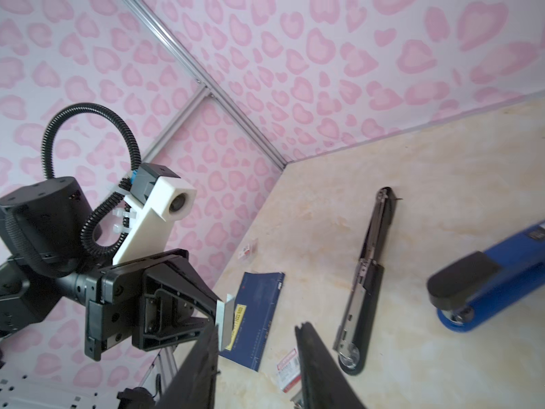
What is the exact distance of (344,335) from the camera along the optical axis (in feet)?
1.063

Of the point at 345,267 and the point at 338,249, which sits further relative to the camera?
the point at 338,249

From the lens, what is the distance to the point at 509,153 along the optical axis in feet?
1.155

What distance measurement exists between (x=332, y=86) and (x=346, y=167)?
19.2 cm

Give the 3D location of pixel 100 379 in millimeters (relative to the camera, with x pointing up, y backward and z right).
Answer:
(-482, -634, -509)

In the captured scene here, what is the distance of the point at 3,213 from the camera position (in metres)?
0.174

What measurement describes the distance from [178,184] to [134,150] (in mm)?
80

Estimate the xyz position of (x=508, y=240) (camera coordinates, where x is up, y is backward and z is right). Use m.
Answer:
(-0.034, -0.253, 0.241)

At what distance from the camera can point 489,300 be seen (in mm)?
265

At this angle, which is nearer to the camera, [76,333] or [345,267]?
[345,267]

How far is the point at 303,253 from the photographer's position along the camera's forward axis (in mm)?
526

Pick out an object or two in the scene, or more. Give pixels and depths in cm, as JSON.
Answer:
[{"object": "staple strip", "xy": [221, 314], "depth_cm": 16.9}]

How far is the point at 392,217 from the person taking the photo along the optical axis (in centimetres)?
41.8

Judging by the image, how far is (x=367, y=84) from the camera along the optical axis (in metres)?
0.529

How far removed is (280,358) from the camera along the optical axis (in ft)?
1.328

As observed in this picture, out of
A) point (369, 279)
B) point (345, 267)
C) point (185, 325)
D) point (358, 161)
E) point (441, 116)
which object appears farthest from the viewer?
point (358, 161)

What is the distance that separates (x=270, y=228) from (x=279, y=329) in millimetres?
298

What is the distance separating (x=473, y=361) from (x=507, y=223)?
0.162 m
